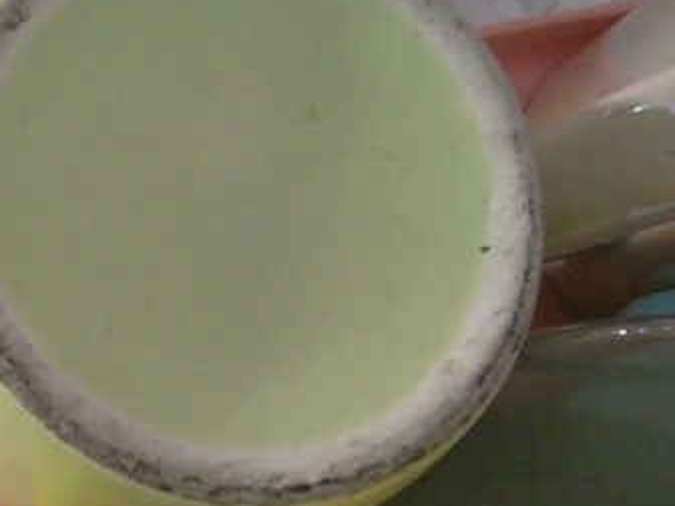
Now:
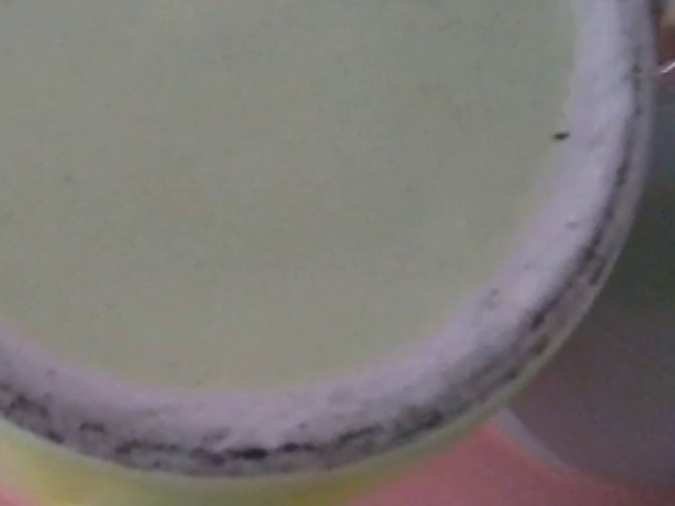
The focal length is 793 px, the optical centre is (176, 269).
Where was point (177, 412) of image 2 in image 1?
moved
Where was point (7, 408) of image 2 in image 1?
moved
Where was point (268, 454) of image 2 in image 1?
moved
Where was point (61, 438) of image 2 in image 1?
moved
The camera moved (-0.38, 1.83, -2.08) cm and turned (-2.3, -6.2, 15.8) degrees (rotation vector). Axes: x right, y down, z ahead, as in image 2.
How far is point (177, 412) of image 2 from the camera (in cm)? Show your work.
In image 1: it moved, so can't triangulate
Depth ~ 4.5 cm
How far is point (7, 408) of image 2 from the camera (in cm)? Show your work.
In image 1: it moved, so can't triangulate
Depth ~ 4.4 cm
